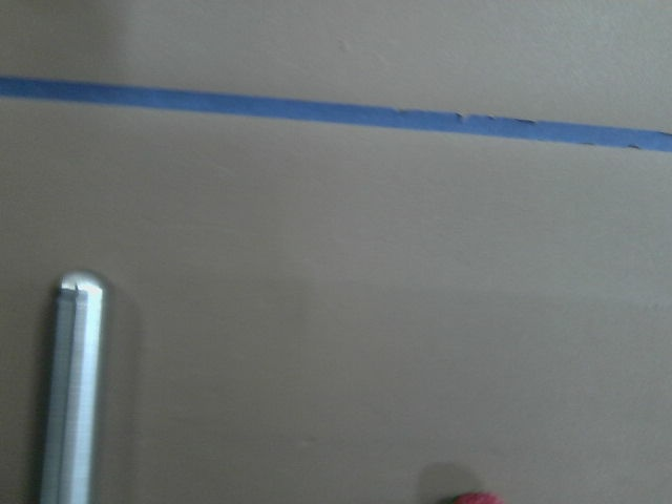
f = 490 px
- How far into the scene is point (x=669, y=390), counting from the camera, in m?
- 0.244 meters
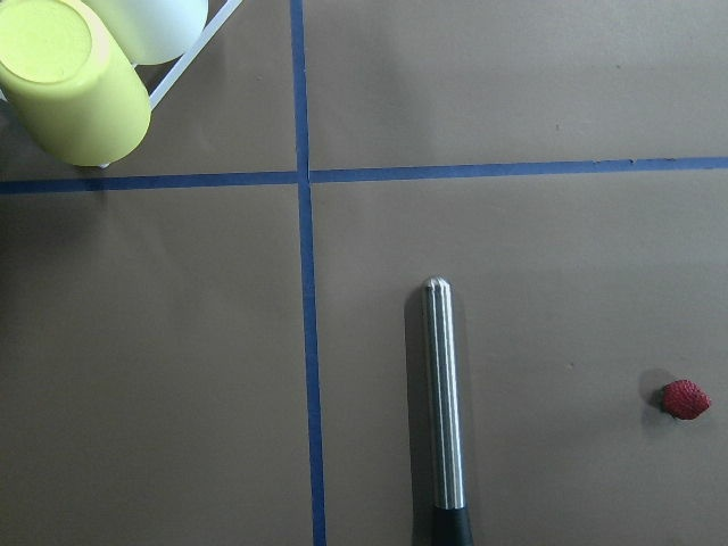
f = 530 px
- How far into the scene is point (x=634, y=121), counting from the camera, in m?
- 0.429 meters
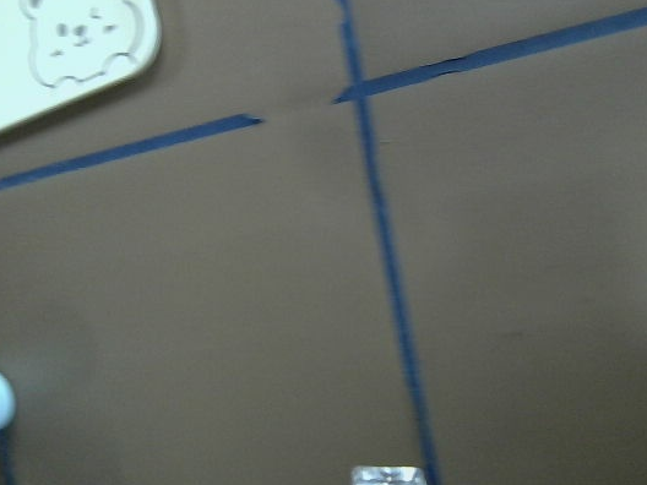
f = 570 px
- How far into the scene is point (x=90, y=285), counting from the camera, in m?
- 0.472 meters
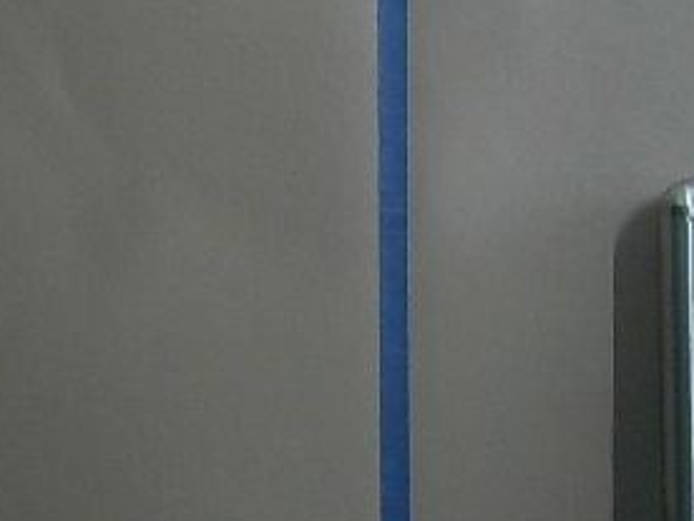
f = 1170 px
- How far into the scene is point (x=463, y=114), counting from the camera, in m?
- 0.388 meters
